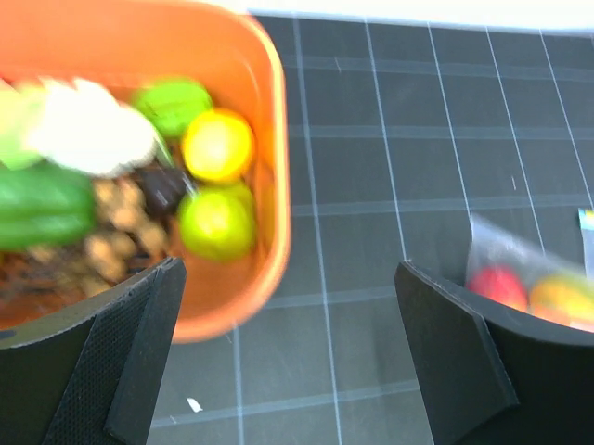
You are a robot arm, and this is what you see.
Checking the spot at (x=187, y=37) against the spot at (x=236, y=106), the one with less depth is the spot at (x=187, y=37).
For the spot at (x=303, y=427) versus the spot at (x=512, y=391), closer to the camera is the spot at (x=512, y=391).
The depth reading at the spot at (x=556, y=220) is 20 inches.
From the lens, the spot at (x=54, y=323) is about 3 inches away.
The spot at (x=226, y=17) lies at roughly 12 inches from the camera.
